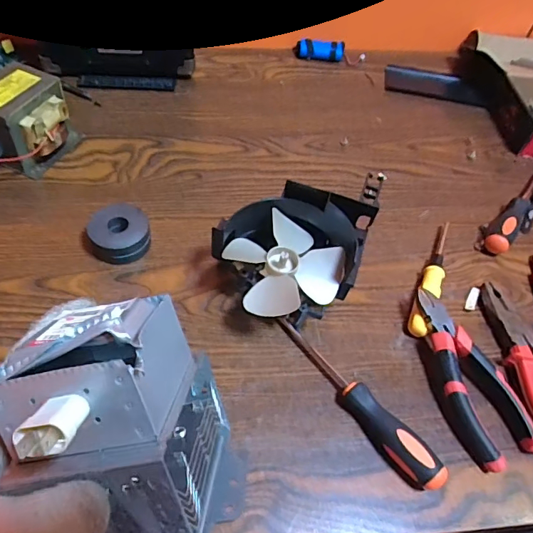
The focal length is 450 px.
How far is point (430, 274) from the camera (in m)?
0.47
